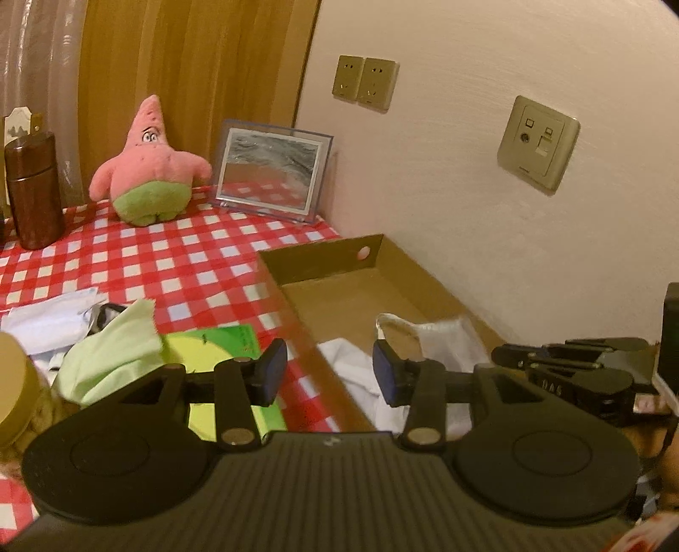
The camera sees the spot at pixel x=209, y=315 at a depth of 375 millimetres.
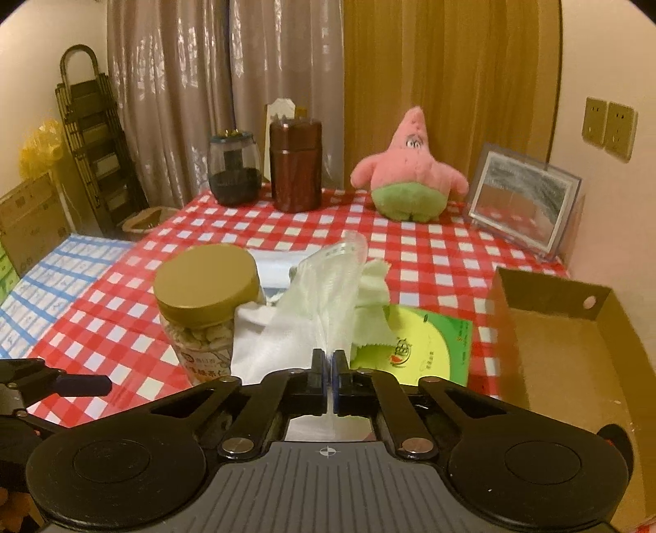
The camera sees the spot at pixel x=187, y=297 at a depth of 214 millimetres.
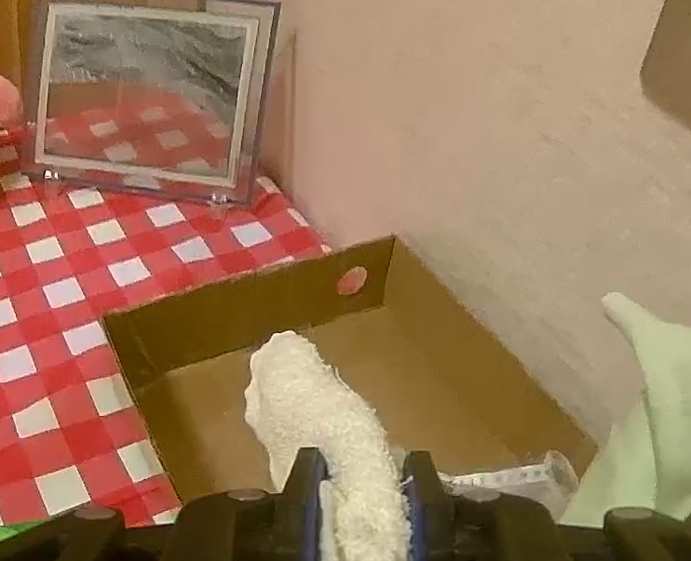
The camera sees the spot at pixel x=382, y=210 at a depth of 518 millimetres.
